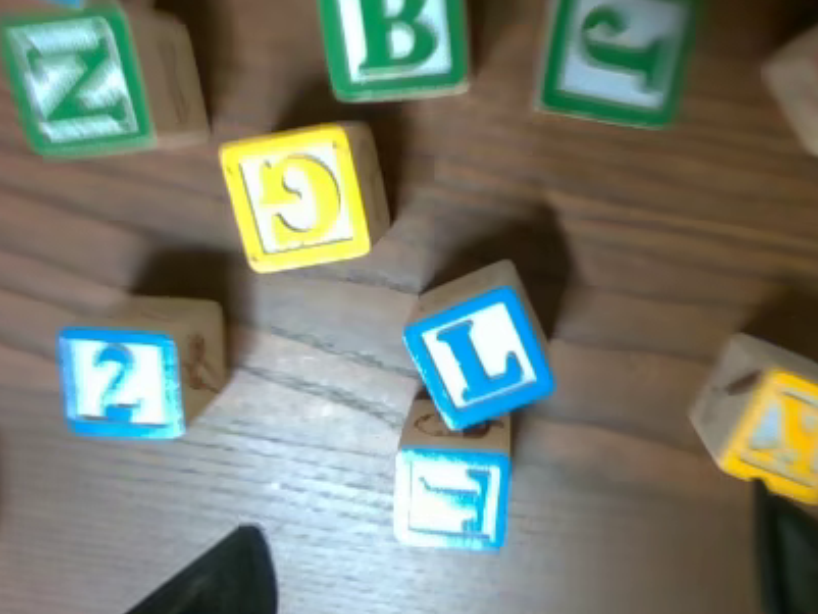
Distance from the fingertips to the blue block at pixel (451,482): 8 cm.
